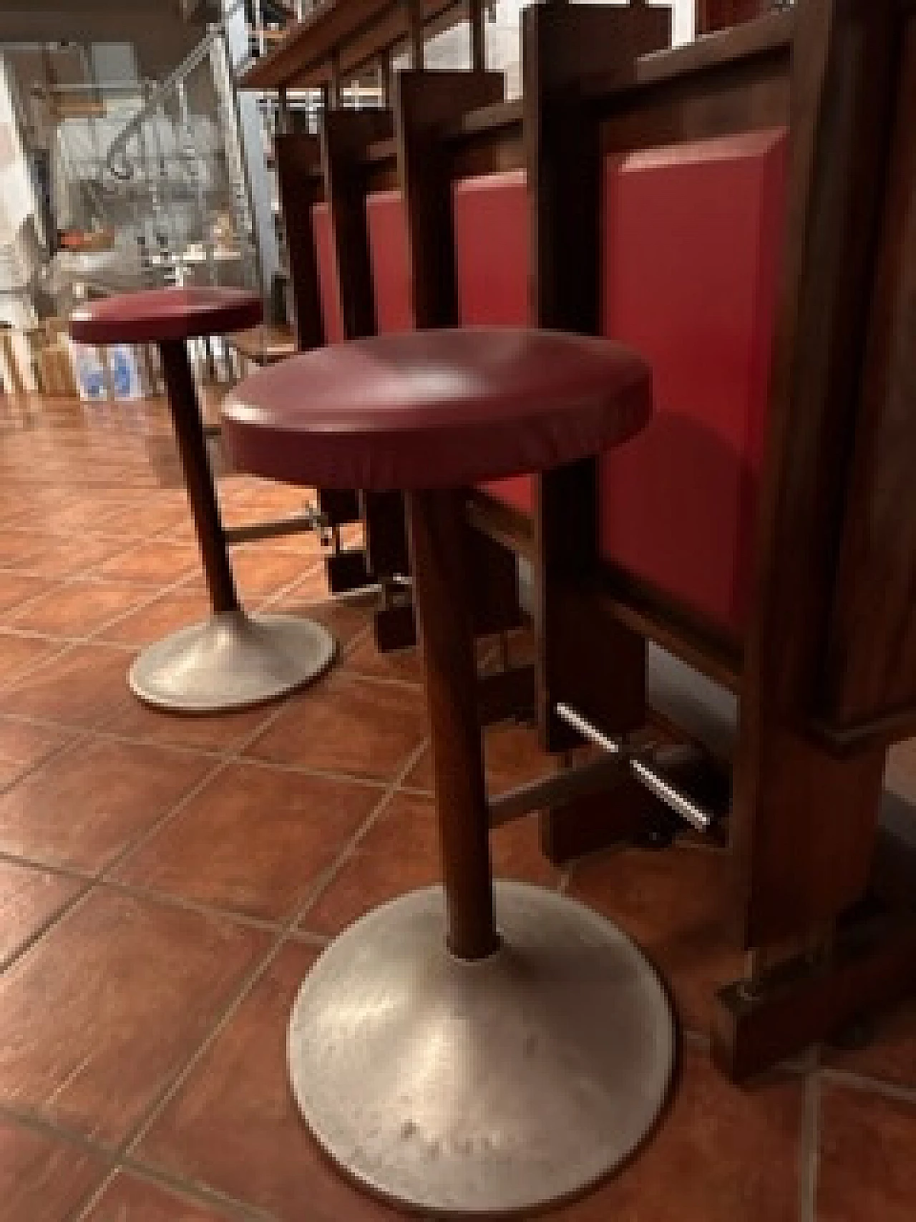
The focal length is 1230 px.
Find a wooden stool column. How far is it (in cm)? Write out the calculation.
Location: (454, 715)
Edge pixels: (436, 495), (473, 957)
Apparent size = √((473 - 436)² + (957 - 495)²) = 463 px
Real size ≈ 49.3 cm
Depth = focal length · real size / apparent size = 1230 · 49.3 / 463 = 131.0 cm
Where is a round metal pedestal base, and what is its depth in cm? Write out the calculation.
Location: (482, 1054)
Edge pixels: (292, 1066), (673, 1044)
Apparent size = √((673 - 292)² + (1066 - 1044)²) = 382 px
Real size ≈ 43.2 cm
Depth = focal length · real size / apparent size = 1230 · 43.2 / 382 = 139.1 cm
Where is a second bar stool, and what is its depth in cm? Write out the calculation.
Location: (231, 633)
Edge pixels: (162, 288), (242, 706)
Apparent size = √((242 - 162)² + (706 - 288)²) = 426 px
Real size ≈ 80.1 cm
Depth = focal length · real size / apparent size = 1230 · 80.1 / 426 = 231.3 cm
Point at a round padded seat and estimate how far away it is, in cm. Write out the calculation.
Location: (435, 408)
Edge pixels: (226, 427), (647, 390)
Apparent size = √((647 - 226)² + (427 - 390)²) = 423 px
Real size ≈ 35.0 cm
Depth = focal length · real size / apparent size = 1230 · 35.0 / 423 = 101.8 cm
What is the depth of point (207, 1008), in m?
1.527
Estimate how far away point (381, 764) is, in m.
2.027
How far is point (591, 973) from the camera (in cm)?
149.2
